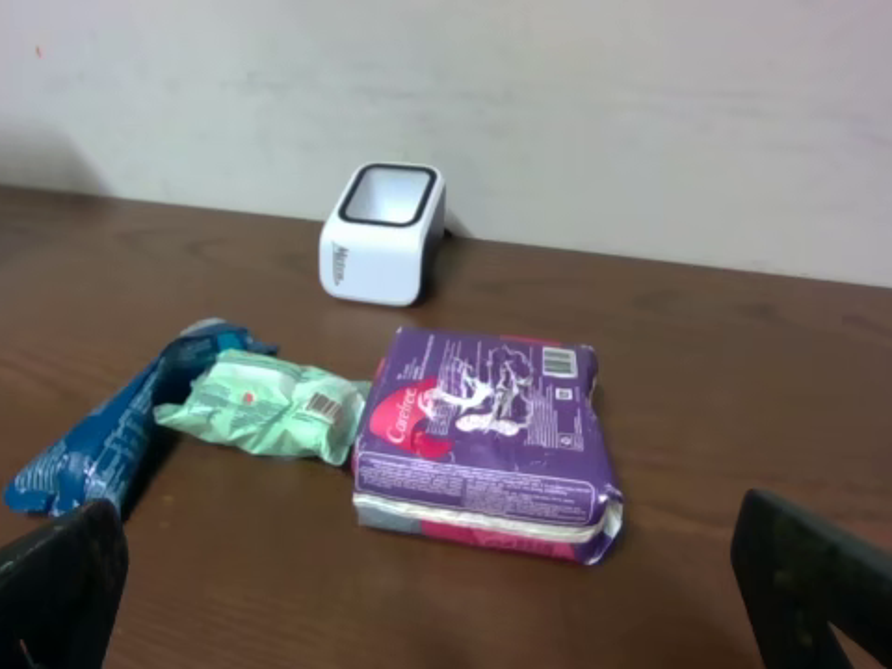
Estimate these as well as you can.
**Question:** Where in 3D space is the white scanner, relative to the camera? Use the camera axes x right, y down, z forward and give the answer in cm.
**Answer:** (-3.0, -8.0, 47.7)

**Question:** In the camera's frame, with x right, y down, z forward, what is the (x, y, z) position of the green packet in cm?
**Answer:** (-8.2, 4.3, 33.9)

**Question:** Estimate the offset from the camera to the purple package in cm, expressed along x right, y down, z forward.
**Answer:** (2.8, 5.9, 27.1)

